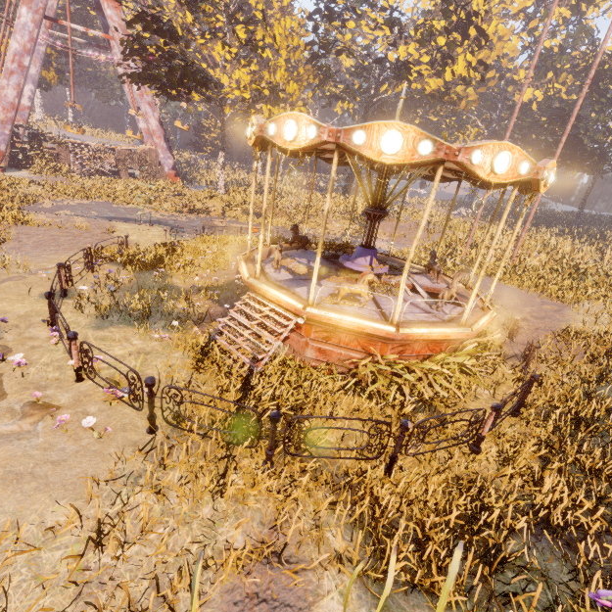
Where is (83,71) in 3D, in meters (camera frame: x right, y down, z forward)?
(-50.34, -53.04, 70.55)

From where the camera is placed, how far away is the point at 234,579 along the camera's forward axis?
3635mm

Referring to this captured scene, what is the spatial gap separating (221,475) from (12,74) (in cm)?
3716

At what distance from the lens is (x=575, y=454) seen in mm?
6143

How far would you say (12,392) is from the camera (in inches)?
213

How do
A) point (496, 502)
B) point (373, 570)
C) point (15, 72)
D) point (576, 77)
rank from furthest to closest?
point (576, 77)
point (15, 72)
point (496, 502)
point (373, 570)

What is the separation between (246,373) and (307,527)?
3201 millimetres

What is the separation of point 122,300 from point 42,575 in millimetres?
7017

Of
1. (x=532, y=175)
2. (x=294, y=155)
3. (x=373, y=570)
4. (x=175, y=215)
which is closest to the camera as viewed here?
(x=373, y=570)

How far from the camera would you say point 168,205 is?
24998 mm

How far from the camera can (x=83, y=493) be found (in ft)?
13.4

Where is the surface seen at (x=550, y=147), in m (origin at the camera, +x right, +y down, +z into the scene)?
(29.58, -19.21, 37.82)

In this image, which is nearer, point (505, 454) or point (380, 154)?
point (380, 154)

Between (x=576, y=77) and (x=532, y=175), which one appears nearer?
(x=532, y=175)

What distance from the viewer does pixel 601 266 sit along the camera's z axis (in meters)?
16.8

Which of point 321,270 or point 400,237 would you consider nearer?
point 321,270

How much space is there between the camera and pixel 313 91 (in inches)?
1527

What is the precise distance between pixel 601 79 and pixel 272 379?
51.5 metres

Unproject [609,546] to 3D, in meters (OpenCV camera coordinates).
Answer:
(4.13, 3.28, 4.29)

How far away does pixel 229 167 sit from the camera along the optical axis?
69300mm

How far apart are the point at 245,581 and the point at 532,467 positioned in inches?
219

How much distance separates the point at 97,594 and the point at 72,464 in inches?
69.3

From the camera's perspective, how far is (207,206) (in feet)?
82.6
